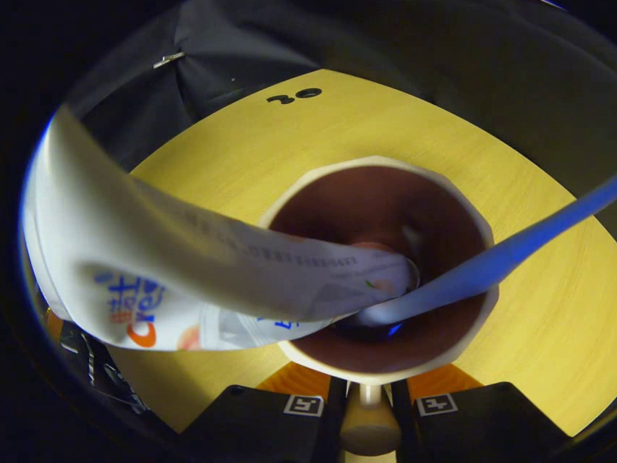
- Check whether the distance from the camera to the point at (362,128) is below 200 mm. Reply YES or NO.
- NO
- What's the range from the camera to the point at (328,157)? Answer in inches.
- The point at (328,157) sits about 12.4 in away.
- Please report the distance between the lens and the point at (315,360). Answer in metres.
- It's 0.075 m away.
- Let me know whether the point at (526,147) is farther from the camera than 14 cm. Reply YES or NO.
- YES
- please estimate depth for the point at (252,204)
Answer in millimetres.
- It's roughly 304 mm from the lens.
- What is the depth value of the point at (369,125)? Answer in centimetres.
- Its depth is about 33.6 cm.
